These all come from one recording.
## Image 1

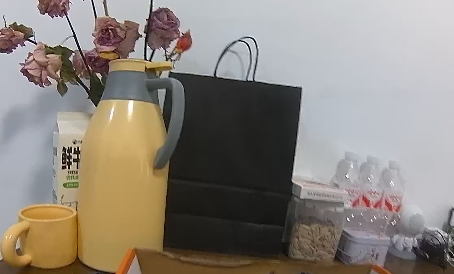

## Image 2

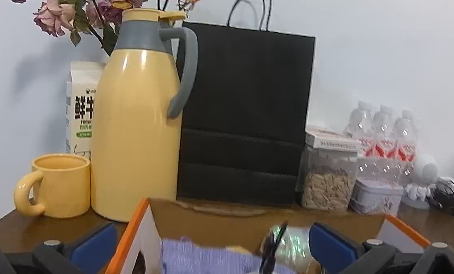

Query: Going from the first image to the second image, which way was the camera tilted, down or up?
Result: down
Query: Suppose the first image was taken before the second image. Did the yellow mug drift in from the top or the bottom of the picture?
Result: the bottom
